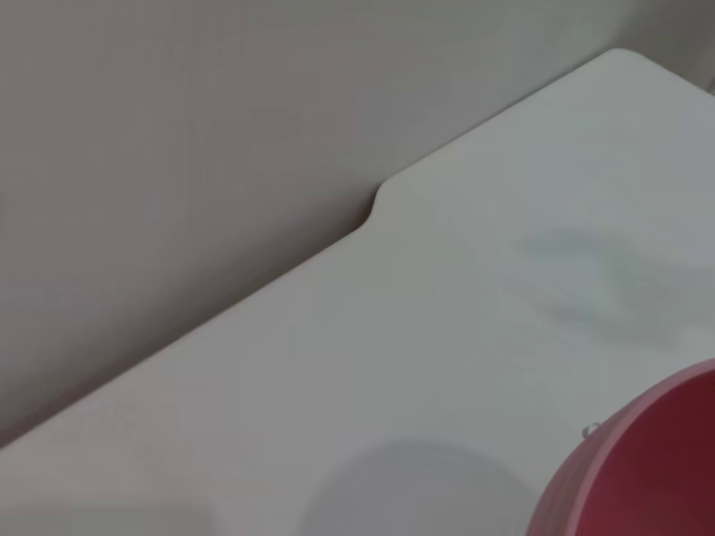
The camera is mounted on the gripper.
[request] What's the distance to pixel (355, 72) from the camera position (cm)? Round it. Answer in JSON.
[reply] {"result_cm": 41}
[request] What's the depth to pixel (235, 21) (cm)? Round it. Answer in JSON.
[reply] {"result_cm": 32}
[request] Is the gap between the camera and pixel (156, 63) smaller than 70 centimetres? Answer in JSON.
[reply] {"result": true}
[request] Compute the depth difference, pixel (489, 94) minus pixel (73, 102). Use cm. Round it. Answer in JSON.
[reply] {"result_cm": 29}
